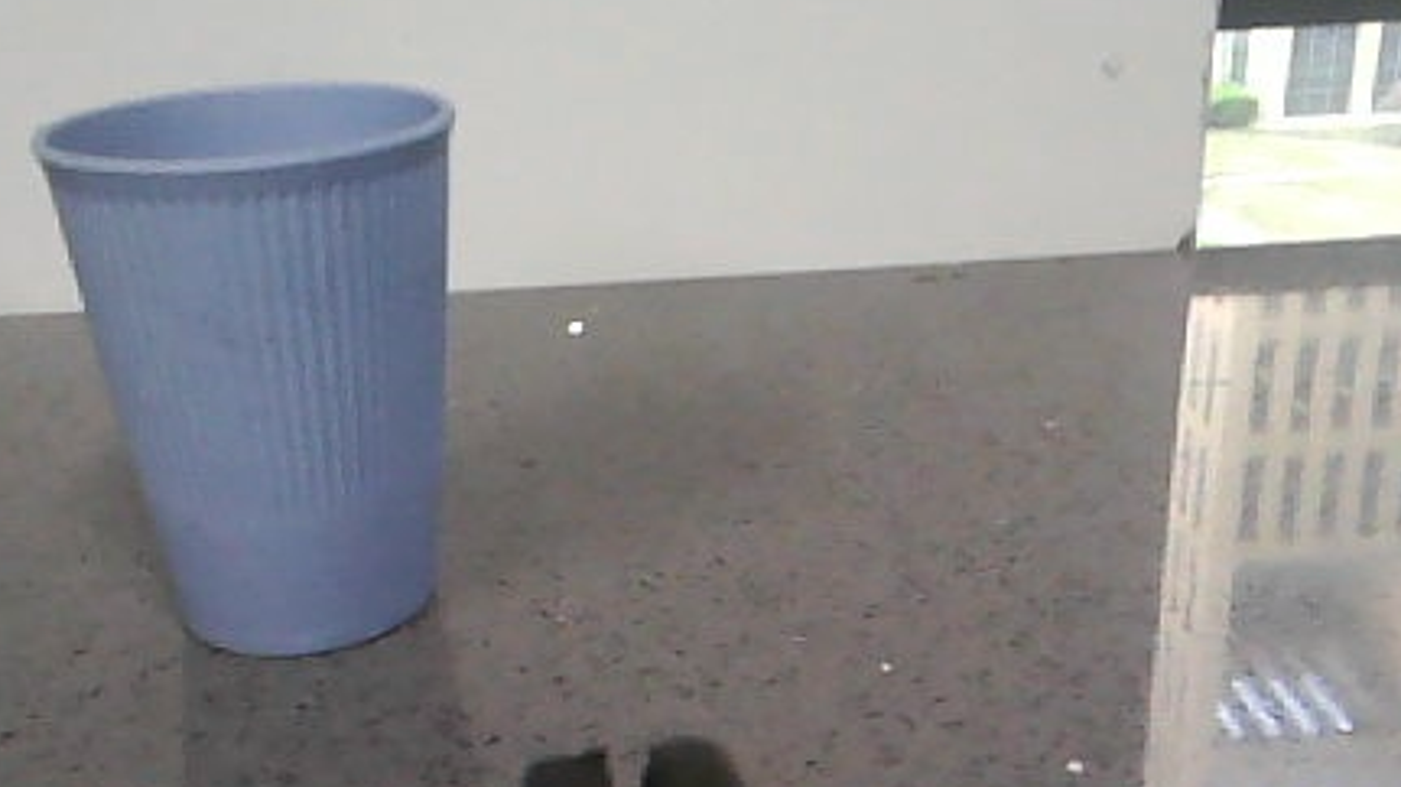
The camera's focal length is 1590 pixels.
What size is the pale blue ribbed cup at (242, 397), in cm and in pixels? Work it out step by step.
Physical size: about 12.5 cm
Edges: (242, 89), (242, 652)
Size in the image = 652 - 89 = 563 px
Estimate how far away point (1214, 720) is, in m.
0.303
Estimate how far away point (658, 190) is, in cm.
56.8
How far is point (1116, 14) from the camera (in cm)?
55.0
